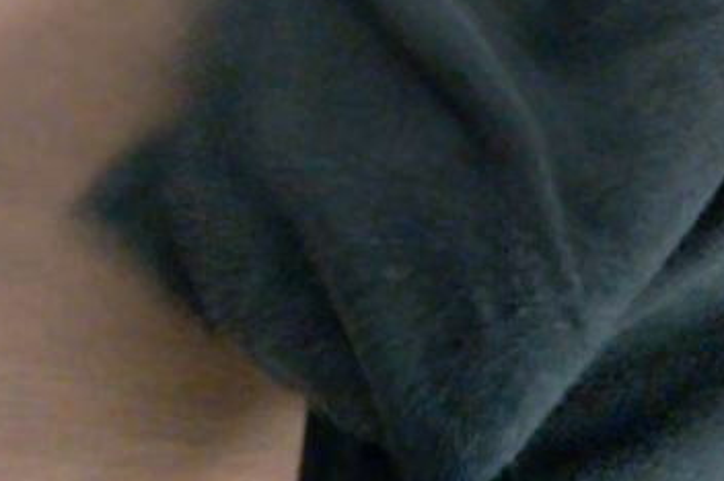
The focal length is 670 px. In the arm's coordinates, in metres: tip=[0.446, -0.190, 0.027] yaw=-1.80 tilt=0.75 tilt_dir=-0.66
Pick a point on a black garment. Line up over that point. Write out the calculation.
Black garment: at (570, 85)
Going straight down, the gripper lands at: (366, 407)
Offset right in the image ≈ 0.046 m
Offset up in the image ≈ 0.071 m
Image right, in the arm's axes = (cos(yaw), sin(yaw)) = (cos(-1.80), sin(-1.80)) = (-0.227, -0.974)
Image up, in the arm's axes = (-sin(yaw), cos(yaw)) = (0.974, -0.227)
Move = offset right × image right + offset up × image up = 0.046 × (-0.227, -0.974) + 0.071 × (0.974, -0.227) = (0.059, -0.061) m
Goal = tip + move = (0.446, -0.190) + (0.059, -0.061) = (0.505, -0.251) m
Length of the move = √(0.059² + (-0.061)²) = 0.085 m
Already lined up (within 0.02 m)? 0.085 ≥ 0.02, so no
